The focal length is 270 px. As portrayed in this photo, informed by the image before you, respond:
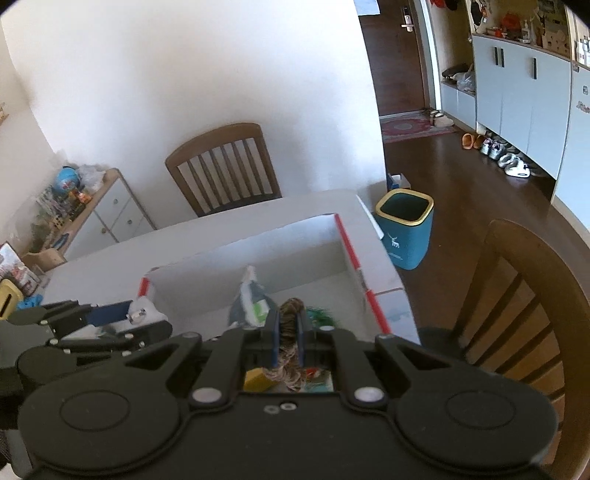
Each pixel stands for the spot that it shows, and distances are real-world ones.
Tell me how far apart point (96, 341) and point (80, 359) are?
2.3 cm

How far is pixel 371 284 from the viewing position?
0.373m

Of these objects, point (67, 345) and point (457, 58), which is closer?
point (67, 345)

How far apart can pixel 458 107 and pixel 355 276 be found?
2.665 metres

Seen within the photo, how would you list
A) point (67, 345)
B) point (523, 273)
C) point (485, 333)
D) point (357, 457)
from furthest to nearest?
1. point (485, 333)
2. point (523, 273)
3. point (67, 345)
4. point (357, 457)

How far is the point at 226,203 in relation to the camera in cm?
129.0

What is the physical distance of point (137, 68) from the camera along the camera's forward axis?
851mm

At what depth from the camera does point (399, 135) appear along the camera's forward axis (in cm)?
220.3

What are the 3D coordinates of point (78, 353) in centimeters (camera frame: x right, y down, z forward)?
(-14.2, 6.8, 13.5)

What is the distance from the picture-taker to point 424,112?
2.425m

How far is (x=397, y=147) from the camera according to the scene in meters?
2.085

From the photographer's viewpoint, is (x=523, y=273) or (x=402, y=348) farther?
(x=523, y=273)

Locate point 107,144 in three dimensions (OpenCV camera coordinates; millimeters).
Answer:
(-909, -536, 1070)

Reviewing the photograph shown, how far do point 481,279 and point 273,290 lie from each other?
1.295ft

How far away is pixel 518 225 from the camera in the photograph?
32.7 cm

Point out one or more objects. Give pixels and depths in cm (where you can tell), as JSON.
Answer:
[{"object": "brown twisted-rope ring", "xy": [291, 308]}, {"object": "teal bin", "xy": [405, 229], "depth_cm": 106.2}]

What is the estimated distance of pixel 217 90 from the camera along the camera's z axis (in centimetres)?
98.3

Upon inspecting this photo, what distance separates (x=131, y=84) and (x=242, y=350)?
1308 millimetres
